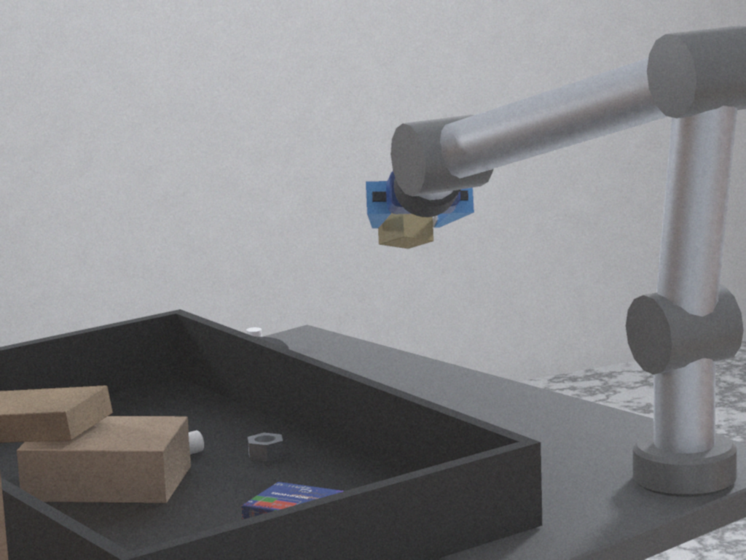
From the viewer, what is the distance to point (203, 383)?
2.149 meters

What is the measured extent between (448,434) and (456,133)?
0.987 feet

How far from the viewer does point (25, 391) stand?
1.906 m

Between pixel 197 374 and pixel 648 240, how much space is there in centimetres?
329.1

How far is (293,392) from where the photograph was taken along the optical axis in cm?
200.2

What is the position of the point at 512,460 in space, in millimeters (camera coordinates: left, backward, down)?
(-117, -1697, 151)

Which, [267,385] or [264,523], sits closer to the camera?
[264,523]

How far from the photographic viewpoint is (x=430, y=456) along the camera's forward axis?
1.828 metres

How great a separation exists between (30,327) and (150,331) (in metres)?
2.552

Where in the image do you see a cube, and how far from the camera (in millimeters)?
(406, 231), 2214 millimeters

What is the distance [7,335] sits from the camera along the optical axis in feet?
15.191

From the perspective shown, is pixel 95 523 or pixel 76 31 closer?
pixel 95 523

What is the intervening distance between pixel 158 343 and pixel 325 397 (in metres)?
0.282

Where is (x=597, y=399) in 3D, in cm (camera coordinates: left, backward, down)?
(-56.0, -506.4, 29.7)

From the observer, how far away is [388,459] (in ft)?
6.182

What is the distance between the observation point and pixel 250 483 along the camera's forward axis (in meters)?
1.856

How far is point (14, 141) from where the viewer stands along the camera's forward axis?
14.909 feet

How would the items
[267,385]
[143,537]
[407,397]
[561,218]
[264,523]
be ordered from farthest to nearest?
[561,218]
[267,385]
[407,397]
[143,537]
[264,523]
